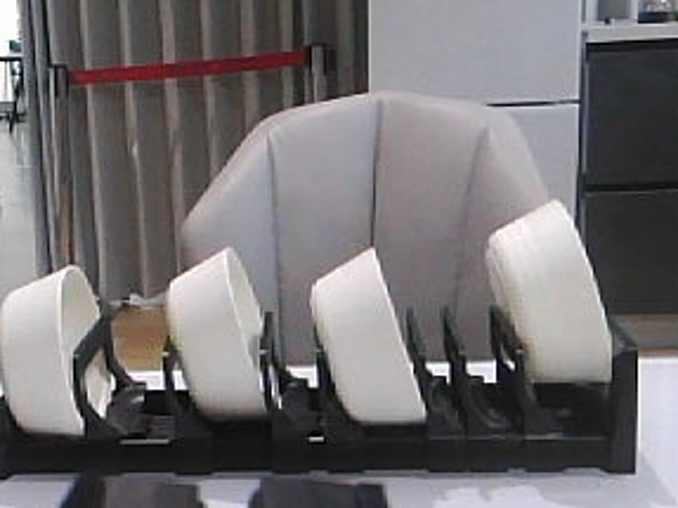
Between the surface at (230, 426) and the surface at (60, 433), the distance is 10.8 cm.
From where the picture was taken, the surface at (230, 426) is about 73.4 cm away.
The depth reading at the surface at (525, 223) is 74.9 cm.
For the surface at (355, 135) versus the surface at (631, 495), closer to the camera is the surface at (631, 495).
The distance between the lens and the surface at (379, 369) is 70.5 cm.
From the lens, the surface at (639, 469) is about 72.1 cm away.
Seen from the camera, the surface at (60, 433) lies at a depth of 71.9 cm.
